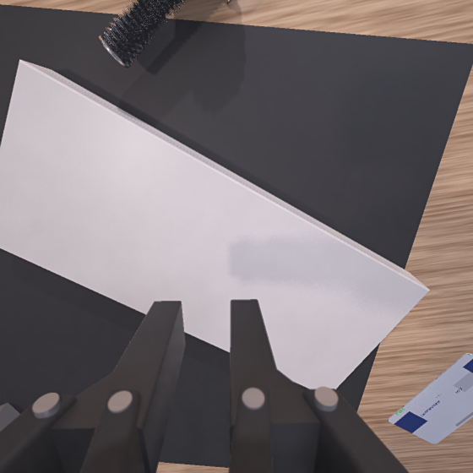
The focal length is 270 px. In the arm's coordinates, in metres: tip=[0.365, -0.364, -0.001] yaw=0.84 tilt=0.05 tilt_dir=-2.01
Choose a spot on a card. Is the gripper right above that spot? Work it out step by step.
Card: pixel (440, 404)
Spot straight below the gripper: (220, 257)
Offset right in the picture ≈ 0.170 m
Offset up in the picture ≈ -0.139 m
Picture right, in the arm's axes = (cos(yaw), sin(yaw)) = (cos(0.84), sin(0.84)) = (0.667, 0.745)
Picture up, in the arm's axes = (-sin(yaw), cos(yaw)) = (-0.745, 0.667)
Move = offset right × picture right + offset up × picture up = 0.170 × (0.667, 0.745) + (-0.139) × (-0.745, 0.667) = (0.217, 0.034) m
Goal = tip + move = (0.365, -0.364) + (0.217, 0.034) = (0.582, -0.330) m
Length of the move = √(0.217² + 0.034²) = 0.220 m
Lined up (within 0.02 m)? 0.220 ≥ 0.02, so no
